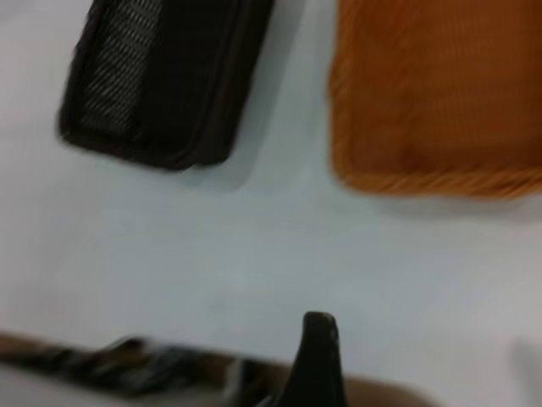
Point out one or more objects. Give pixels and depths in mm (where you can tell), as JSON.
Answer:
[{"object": "brown basket", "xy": [435, 93], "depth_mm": 470}, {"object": "black basket", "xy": [164, 80]}]

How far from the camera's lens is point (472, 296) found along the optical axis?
16.41 inches

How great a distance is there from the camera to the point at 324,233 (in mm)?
492

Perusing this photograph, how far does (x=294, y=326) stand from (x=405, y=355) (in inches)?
4.13

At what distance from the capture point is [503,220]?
41.9 centimetres

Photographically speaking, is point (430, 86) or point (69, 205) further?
point (69, 205)

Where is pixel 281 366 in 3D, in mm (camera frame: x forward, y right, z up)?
(481, 14, -148)

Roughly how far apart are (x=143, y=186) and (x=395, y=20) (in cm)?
33.2

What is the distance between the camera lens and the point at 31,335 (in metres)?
0.649

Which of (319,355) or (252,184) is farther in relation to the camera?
(252,184)

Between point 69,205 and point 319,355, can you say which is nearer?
point 319,355

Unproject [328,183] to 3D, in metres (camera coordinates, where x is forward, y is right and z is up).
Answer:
(0.503, 0.060, 0.024)

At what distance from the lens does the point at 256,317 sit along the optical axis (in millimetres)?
506

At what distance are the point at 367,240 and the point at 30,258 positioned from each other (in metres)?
0.455

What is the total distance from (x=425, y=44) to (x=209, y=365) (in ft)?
1.227

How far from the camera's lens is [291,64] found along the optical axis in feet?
1.826

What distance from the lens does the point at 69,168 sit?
68.6 centimetres

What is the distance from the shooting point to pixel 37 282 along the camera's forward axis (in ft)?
2.184
